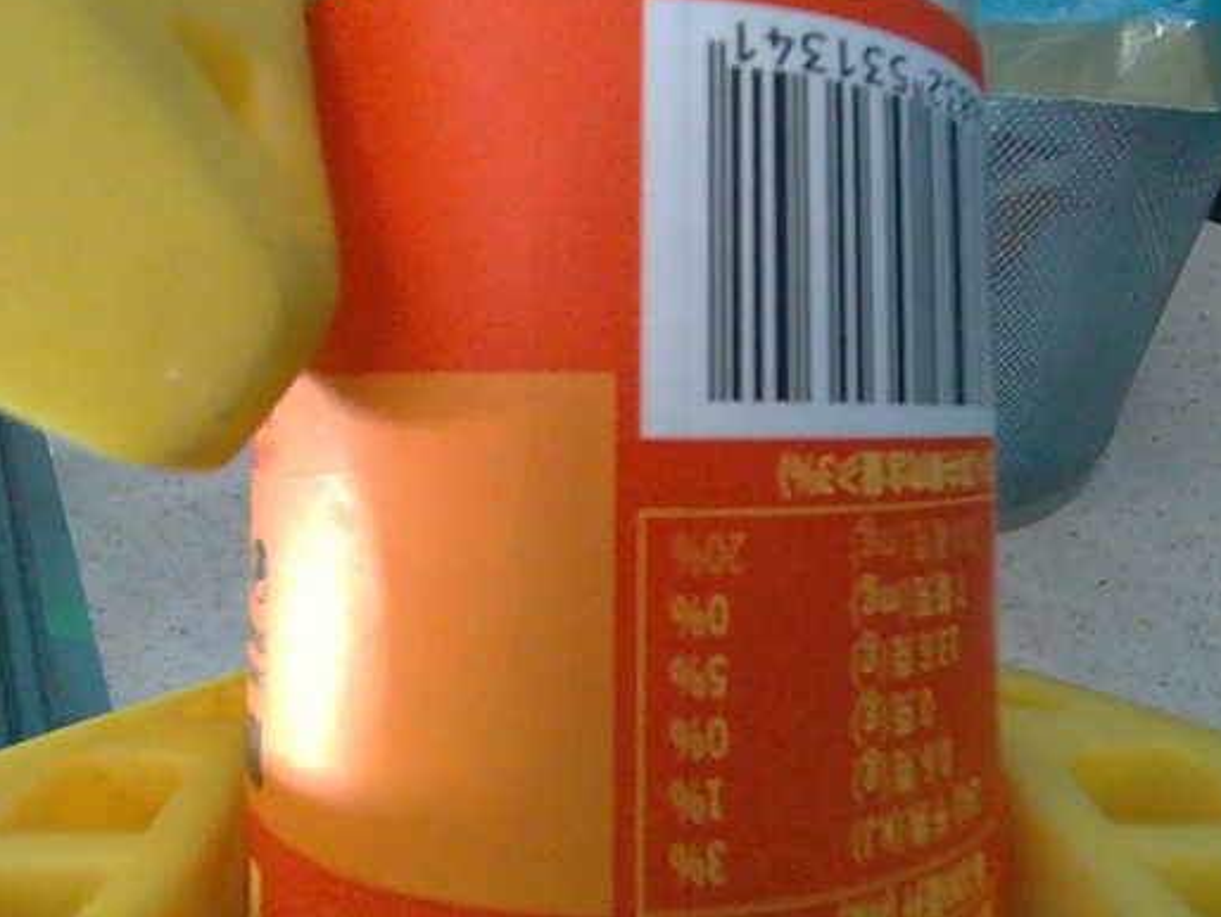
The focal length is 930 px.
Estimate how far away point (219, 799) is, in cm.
6.6
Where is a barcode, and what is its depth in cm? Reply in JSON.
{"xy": [815, 146], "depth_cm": 5.8}
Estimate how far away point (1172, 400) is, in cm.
48.8
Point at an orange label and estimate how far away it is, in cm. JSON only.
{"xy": [625, 621], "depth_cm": 5.3}
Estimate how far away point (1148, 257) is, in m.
0.338
